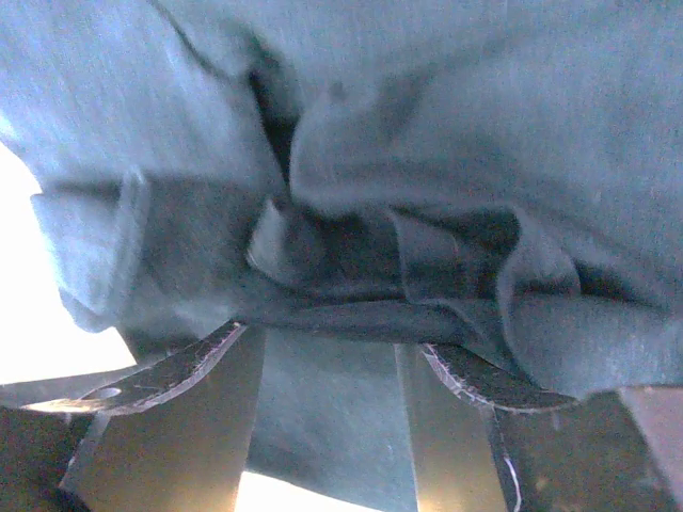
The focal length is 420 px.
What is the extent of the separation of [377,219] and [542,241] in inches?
1.91

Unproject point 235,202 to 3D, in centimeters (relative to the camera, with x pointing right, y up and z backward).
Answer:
(-3.6, 1.9, -14.0)

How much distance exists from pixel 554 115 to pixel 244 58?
87 millimetres

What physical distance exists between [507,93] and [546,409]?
0.295ft

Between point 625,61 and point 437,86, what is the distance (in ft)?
0.142

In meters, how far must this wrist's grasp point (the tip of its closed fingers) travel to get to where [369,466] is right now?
0.076

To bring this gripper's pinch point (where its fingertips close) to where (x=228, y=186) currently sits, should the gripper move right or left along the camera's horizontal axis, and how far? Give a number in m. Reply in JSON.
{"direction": "left", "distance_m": 0.033}

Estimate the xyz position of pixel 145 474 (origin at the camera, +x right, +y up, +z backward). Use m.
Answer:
(-0.028, -0.030, -0.059)

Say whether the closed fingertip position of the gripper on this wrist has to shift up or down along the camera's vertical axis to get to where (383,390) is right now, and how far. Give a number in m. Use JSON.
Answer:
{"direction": "down", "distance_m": 0.031}

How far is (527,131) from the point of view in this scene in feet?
0.361

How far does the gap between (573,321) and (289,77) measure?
0.349 feet

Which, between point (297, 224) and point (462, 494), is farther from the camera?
point (297, 224)

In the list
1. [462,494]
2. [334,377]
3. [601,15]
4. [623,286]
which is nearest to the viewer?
[462,494]

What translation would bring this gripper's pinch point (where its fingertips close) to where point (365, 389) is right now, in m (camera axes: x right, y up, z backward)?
(0.014, -0.032, -0.015)

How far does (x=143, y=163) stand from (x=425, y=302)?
105 mm

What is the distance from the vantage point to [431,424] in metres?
0.084

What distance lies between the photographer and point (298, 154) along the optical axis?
0.432 feet

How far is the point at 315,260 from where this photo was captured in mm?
141

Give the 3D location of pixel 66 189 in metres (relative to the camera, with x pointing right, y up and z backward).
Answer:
(-0.106, 0.027, -0.160)

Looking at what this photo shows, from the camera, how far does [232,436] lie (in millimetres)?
101

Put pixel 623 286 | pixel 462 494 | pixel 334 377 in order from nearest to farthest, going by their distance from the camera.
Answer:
1. pixel 462 494
2. pixel 623 286
3. pixel 334 377

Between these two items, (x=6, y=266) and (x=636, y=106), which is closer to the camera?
(x=636, y=106)

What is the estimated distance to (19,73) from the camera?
142mm

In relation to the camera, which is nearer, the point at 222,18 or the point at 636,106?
the point at 636,106

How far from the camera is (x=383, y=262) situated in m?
0.138

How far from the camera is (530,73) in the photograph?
104 mm

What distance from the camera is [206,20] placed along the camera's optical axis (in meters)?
0.120
